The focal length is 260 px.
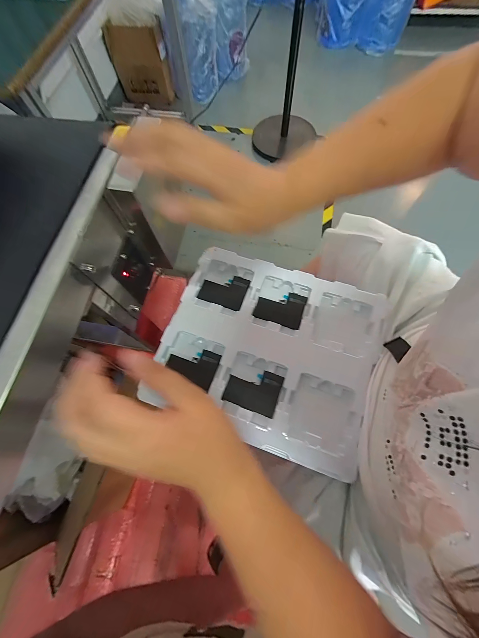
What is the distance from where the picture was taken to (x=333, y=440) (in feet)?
1.138

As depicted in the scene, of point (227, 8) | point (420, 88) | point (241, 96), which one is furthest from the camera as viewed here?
point (241, 96)

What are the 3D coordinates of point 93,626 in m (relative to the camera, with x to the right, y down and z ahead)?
(-0.223, 0.469, 0.391)

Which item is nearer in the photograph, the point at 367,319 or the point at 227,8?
the point at 367,319

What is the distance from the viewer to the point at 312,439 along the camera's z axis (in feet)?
1.145

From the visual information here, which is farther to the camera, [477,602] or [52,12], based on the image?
[52,12]

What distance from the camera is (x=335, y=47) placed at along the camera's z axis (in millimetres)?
1697

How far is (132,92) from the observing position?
149.7 cm

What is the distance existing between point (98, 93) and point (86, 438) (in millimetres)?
1708

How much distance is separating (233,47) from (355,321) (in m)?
1.878

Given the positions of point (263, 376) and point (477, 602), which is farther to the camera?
point (263, 376)

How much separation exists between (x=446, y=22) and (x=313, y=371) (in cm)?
276.1

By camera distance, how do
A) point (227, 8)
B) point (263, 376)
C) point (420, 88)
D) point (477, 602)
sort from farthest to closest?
1. point (227, 8)
2. point (263, 376)
3. point (420, 88)
4. point (477, 602)

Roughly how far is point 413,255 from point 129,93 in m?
1.868

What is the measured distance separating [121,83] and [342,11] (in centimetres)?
140.1

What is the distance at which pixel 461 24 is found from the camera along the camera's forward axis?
1.705 m

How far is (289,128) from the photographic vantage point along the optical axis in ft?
4.357

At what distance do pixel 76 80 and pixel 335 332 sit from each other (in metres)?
1.590

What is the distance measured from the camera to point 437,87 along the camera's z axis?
23.2 cm

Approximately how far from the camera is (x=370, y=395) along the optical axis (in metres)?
0.357

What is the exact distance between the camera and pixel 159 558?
2.550ft

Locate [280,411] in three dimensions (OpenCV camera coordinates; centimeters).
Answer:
(5.9, 13.1, 36.3)

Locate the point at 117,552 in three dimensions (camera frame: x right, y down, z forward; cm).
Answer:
(-34.7, 66.6, 73.3)
